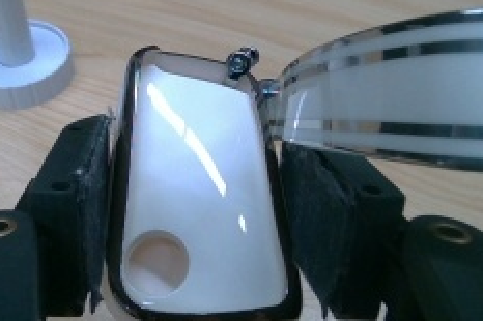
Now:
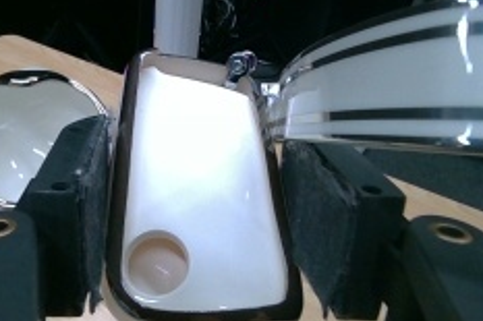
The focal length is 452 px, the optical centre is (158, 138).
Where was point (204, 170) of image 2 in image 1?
moved
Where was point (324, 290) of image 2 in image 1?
on the gripper
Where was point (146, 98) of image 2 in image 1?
moved
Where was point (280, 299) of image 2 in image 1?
on the gripper
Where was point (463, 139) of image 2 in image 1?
moved
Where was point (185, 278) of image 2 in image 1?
moved
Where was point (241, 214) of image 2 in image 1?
moved
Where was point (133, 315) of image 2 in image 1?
on the gripper
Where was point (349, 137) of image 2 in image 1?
on the gripper
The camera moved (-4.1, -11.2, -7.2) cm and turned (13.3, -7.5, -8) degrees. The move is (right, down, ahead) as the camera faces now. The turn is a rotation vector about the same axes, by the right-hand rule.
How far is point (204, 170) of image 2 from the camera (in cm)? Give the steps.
Match in image 1: it moved, so can't triangulate
Depth ≈ 9.8 cm
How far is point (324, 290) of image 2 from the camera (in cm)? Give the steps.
Match in image 1: it moves with the camera, so can't triangulate
Depth ≈ 8.2 cm
